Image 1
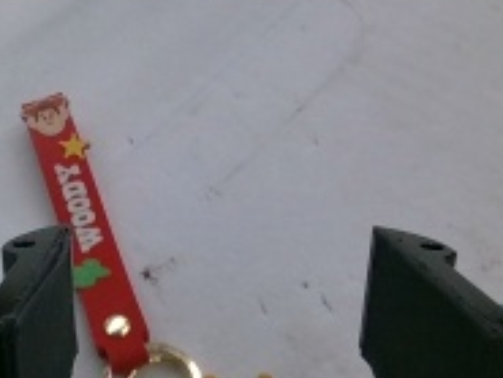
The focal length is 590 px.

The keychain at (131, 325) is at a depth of one hundred seventy-three millimetres.
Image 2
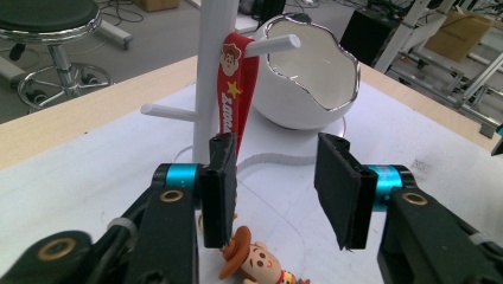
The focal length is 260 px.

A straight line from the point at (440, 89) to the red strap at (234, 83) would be two thousand two hundred seventy-three millimetres long.
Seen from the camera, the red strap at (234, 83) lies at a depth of one hundred forty-nine millimetres.
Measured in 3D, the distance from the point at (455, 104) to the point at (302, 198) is one thousand nine hundred six millimetres.
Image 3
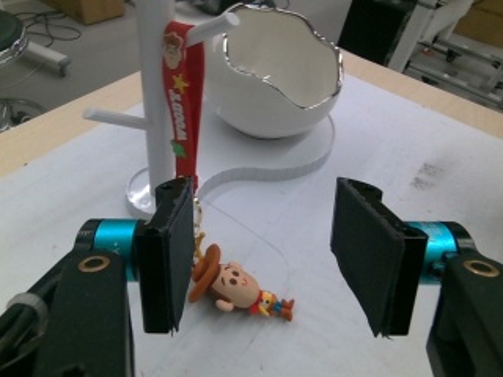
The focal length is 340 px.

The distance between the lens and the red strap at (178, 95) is one hundred eighty-seven millimetres.
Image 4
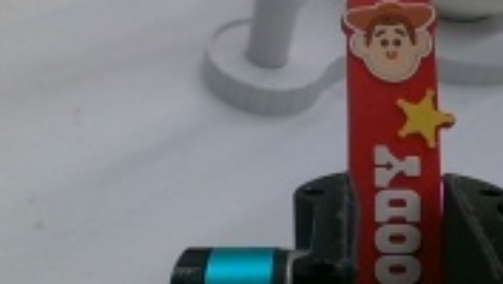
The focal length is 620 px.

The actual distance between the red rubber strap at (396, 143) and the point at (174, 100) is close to two hundred five millimetres.
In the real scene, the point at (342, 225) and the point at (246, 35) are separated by two hundred thirty-eight millimetres, point to point.
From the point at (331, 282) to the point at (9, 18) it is two hundred eighty-one millimetres.
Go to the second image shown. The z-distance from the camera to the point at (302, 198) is two hundred sixty millimetres.
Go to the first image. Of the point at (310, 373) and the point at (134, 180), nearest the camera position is the point at (310, 373).
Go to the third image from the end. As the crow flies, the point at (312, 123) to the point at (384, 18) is two thousand fifteen millimetres.
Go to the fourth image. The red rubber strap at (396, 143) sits ninety-one millimetres from the camera.
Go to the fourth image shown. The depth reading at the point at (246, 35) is three hundred ten millimetres.
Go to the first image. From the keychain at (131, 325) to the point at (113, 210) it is forty-seven millimetres.
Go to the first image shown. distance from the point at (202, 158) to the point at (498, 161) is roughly one hundred twelve millimetres
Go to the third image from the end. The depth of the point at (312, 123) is two hundred sixty-nine millimetres.
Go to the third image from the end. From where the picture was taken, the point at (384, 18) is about one thousand eight hundred forty-eight millimetres away.
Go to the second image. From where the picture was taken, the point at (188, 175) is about seventy-nine millimetres away.
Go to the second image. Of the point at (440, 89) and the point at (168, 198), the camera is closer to the point at (168, 198).
